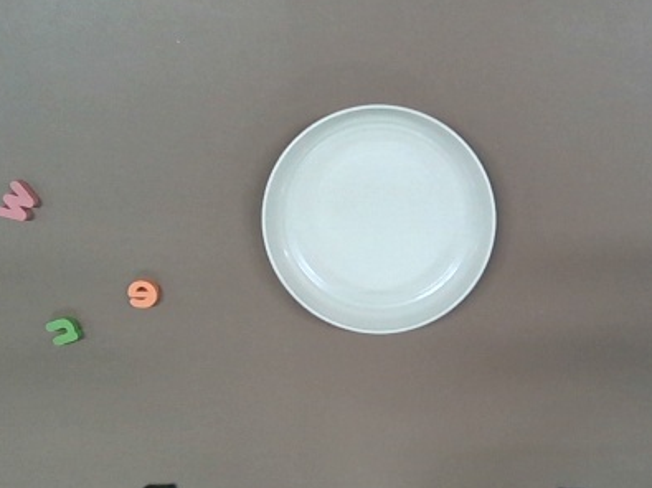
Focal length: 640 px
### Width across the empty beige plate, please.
Approximately 201 millimeters.

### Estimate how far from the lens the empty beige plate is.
Looks like 563 millimeters.

